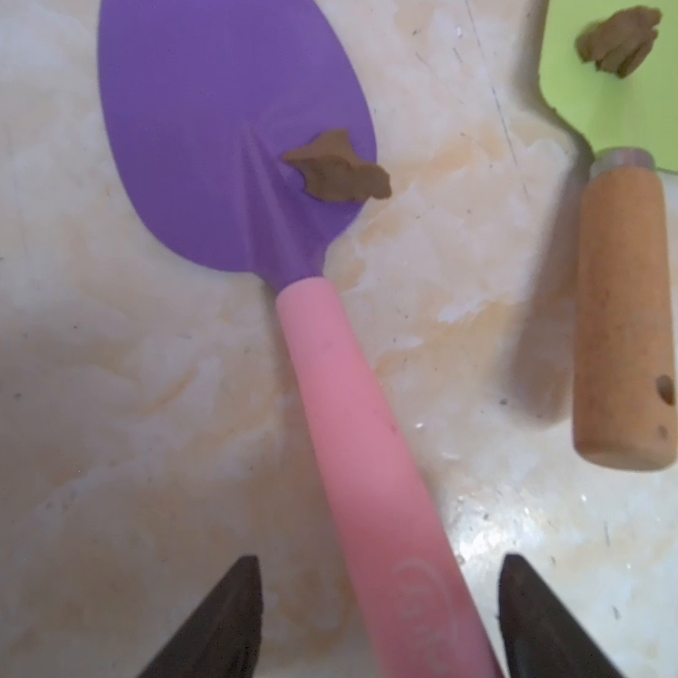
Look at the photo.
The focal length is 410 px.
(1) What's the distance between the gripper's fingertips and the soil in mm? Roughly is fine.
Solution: 100 mm
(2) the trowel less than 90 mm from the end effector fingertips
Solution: yes
